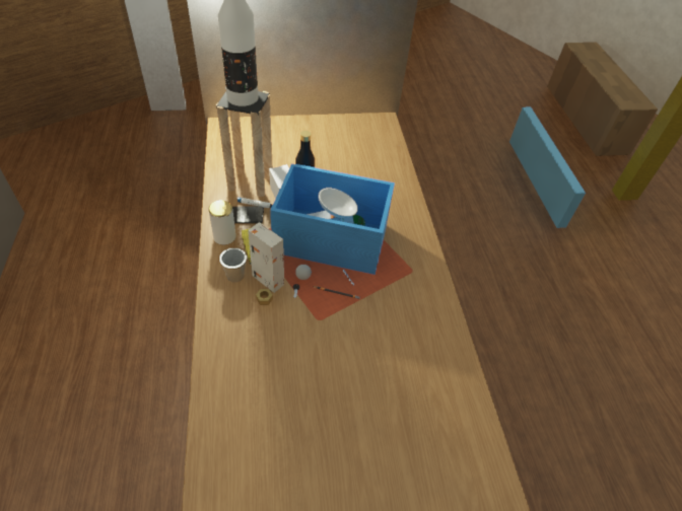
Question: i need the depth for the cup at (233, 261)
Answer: 1.42 m

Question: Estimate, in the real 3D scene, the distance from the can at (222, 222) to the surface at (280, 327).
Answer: 0.34 m

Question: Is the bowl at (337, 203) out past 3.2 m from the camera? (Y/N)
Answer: N

